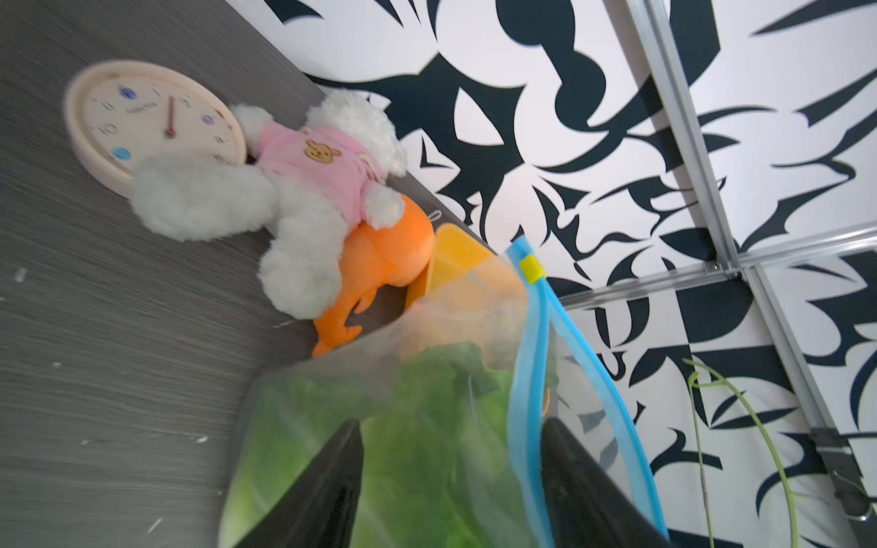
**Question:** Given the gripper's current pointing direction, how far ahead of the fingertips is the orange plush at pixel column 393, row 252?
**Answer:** approximately 29.1 cm

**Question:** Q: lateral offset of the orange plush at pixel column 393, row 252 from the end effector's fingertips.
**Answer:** 6.7 cm left

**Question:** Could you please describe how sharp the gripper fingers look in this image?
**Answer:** Blurry and out of focus.

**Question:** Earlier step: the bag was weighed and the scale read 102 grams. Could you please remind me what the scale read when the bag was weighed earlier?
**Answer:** 102 grams.

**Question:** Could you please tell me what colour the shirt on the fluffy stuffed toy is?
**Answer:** The shirt on the fluffy stuffed toy is pink.

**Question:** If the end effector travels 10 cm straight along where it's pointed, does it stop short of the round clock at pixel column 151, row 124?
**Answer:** yes

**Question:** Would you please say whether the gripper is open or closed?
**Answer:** The gripper is open, with a gap between its two dark fingers.

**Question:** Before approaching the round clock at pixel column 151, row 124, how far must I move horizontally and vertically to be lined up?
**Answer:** 27.2 cm left, 6.8 cm up

